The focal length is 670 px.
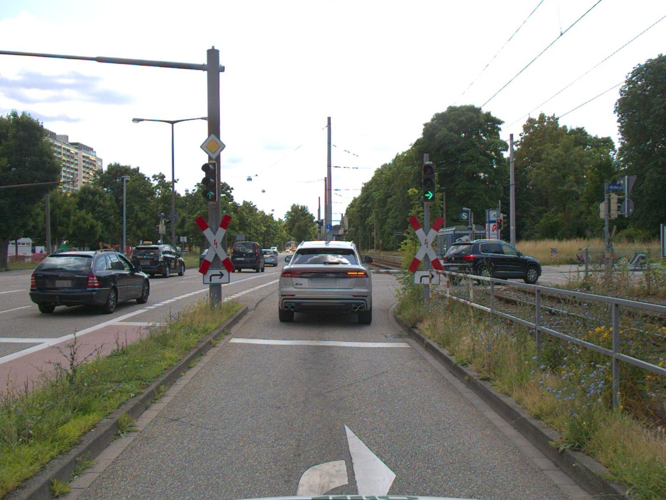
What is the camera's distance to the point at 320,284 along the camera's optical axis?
13.4 m

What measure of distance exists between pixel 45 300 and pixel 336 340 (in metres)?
6.81

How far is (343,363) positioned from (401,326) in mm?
4825

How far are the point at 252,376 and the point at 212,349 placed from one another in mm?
2213

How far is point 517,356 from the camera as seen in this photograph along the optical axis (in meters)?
7.92

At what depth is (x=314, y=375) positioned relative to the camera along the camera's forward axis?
328 inches

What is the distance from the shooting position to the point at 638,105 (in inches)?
2544

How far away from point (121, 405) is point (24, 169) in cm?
5222

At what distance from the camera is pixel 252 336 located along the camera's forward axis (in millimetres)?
11942

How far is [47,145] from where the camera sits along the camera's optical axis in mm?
56733

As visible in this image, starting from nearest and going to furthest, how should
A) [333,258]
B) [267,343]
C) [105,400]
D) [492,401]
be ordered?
[105,400] → [492,401] → [267,343] → [333,258]

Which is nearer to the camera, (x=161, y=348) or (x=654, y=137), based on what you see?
(x=161, y=348)

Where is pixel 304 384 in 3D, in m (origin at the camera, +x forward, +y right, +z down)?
(7.82, -0.33, 1.49)

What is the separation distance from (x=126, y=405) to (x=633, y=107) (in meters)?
68.0

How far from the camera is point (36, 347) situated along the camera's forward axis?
34.6 feet

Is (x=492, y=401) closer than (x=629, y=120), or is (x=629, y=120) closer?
(x=492, y=401)

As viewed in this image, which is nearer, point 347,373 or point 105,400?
point 105,400

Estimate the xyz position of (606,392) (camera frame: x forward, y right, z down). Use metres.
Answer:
(5.69, 2.31, 1.15)

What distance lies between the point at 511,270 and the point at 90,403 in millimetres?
22303

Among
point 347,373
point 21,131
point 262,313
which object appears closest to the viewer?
point 347,373

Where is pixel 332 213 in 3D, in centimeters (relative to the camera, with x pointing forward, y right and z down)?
(5039, -6, -258)

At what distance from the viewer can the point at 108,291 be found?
1555 cm

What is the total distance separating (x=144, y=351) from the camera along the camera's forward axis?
29.2ft
